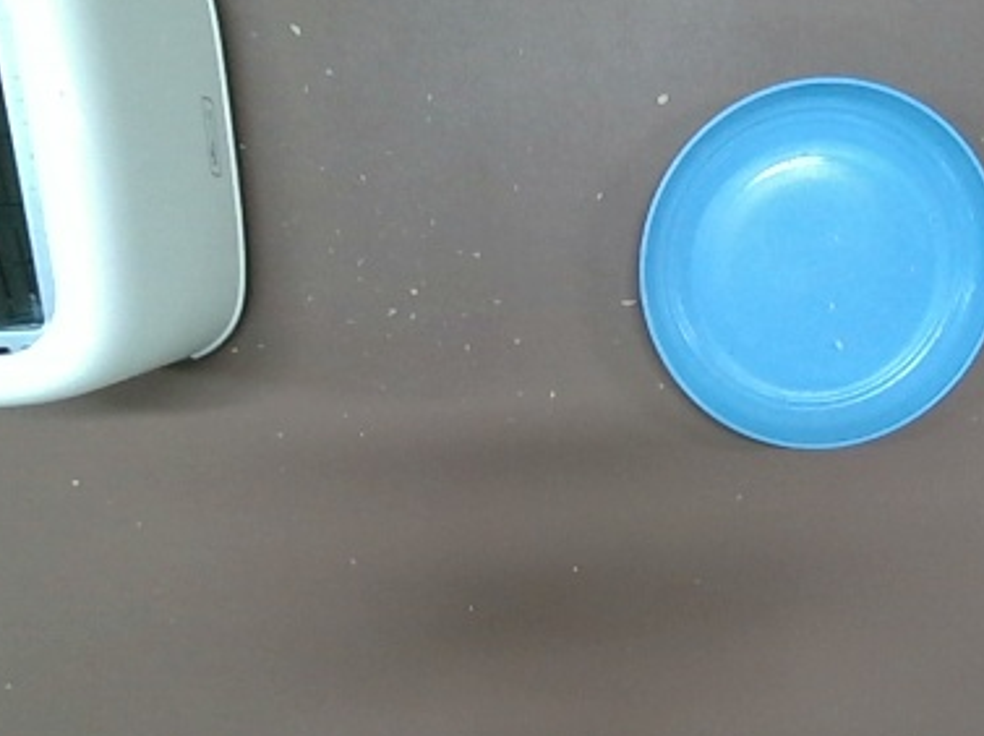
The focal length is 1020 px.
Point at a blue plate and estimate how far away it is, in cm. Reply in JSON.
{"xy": [823, 249], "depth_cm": 56.1}
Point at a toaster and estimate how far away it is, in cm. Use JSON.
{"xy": [22, 236], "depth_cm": 43.2}
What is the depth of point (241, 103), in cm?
53.7
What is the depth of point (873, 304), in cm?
56.8
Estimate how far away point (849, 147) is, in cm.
54.5
